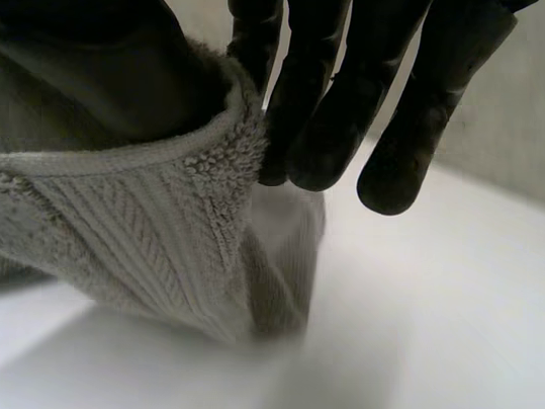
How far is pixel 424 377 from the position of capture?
1.113 feet

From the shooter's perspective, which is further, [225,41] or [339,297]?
[225,41]

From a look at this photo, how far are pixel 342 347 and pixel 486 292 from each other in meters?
0.18

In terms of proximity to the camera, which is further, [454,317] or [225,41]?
[225,41]

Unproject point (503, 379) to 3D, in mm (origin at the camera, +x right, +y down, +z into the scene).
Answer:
(202, 153, 345)

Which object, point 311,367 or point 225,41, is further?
point 225,41

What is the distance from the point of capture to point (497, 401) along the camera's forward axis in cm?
32.9

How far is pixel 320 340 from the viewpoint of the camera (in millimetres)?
351

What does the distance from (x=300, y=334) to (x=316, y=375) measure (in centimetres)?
3.7

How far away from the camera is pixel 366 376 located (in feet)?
1.10

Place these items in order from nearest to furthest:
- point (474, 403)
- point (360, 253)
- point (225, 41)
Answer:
point (474, 403), point (360, 253), point (225, 41)

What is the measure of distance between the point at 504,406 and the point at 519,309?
117 mm

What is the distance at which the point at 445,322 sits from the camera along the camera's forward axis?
384mm

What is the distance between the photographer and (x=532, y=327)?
1.280 feet

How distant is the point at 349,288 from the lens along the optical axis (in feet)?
1.30

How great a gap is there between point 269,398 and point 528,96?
20.19 inches

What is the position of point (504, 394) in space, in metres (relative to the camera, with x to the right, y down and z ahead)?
(0.196, 0.161, 0.335)

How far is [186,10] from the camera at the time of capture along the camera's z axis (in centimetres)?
77.0

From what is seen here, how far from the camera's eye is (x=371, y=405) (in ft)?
1.04

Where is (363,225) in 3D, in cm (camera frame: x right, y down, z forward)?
(10.6, 2.4, 46.9)

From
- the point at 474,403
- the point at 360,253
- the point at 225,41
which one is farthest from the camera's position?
the point at 225,41

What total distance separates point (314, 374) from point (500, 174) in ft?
1.44

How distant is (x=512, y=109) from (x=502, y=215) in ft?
0.48
